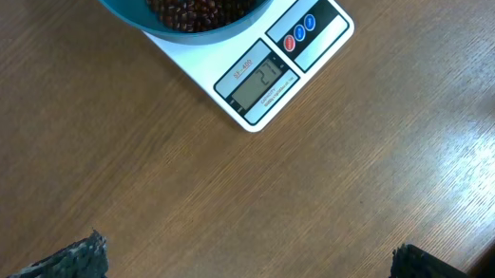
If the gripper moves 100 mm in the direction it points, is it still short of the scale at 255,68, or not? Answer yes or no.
Yes
